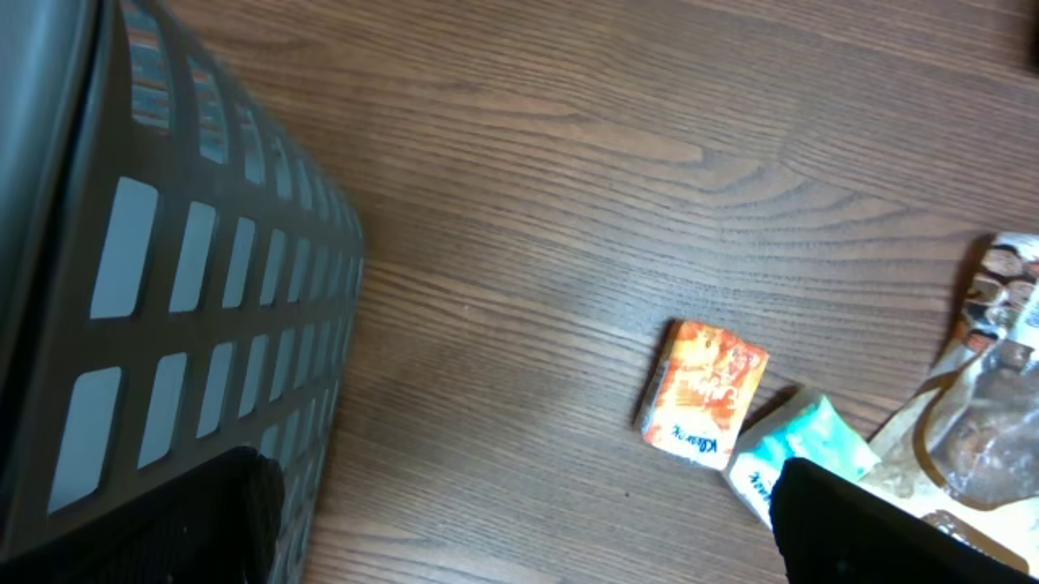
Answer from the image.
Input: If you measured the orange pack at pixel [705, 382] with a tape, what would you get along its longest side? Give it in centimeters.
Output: Around 7.8 centimeters, longest side.
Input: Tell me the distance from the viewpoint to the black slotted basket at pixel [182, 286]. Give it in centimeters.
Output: It's about 11.8 centimeters away.
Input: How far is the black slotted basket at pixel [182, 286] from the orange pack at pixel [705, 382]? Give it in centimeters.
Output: Around 26.6 centimeters, point to point.
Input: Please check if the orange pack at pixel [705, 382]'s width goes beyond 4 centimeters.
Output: yes
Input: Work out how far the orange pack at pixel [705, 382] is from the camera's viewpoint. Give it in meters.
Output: That's 0.304 meters.
